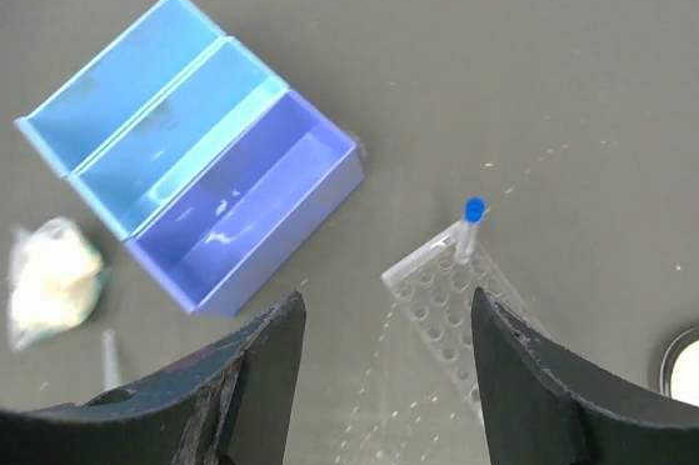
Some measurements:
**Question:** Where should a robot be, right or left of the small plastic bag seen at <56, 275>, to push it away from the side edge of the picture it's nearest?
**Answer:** Left

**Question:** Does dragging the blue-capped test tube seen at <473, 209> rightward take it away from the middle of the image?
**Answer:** Yes

